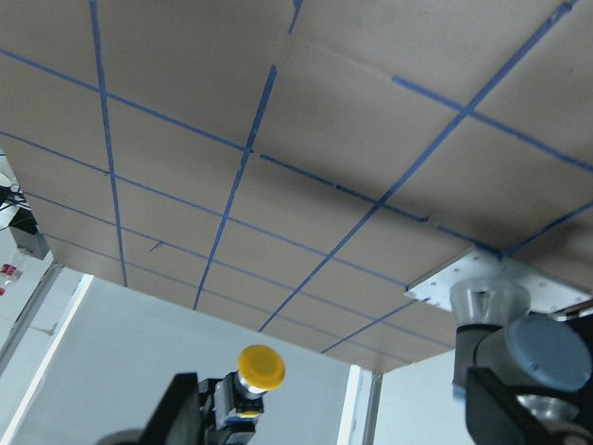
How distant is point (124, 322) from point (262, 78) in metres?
2.043

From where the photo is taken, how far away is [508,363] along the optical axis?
658mm

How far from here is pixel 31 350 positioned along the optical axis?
2.132 meters

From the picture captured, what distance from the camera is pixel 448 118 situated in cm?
55.5

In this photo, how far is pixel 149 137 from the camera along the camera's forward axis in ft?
2.438

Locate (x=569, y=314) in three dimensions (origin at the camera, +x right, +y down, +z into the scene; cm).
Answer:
(55.8, 18.7, 88.4)

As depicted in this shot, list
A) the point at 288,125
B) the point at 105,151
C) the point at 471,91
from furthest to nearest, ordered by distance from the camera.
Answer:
the point at 105,151 → the point at 288,125 → the point at 471,91

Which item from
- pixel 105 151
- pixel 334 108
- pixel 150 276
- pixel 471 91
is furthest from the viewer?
pixel 150 276

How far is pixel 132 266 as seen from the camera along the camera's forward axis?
1301 mm

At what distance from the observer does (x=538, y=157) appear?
571 mm

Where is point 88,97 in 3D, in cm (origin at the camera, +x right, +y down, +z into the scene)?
(-33.0, -19.8, 69.3)

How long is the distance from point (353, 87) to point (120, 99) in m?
0.369

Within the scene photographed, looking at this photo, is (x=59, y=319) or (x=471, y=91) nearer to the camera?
(x=471, y=91)

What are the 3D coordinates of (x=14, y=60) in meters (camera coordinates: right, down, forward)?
(-0.428, -0.246, 0.662)

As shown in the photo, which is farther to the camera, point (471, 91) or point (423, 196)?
point (423, 196)

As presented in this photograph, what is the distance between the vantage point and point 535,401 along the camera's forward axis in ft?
2.041

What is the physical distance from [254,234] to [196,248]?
0.211m

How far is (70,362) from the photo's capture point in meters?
2.151

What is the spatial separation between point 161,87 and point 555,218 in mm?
623

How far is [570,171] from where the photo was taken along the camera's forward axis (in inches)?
22.77

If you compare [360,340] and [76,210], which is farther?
[360,340]

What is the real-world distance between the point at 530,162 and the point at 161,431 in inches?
23.74

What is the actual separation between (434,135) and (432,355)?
91.6cm
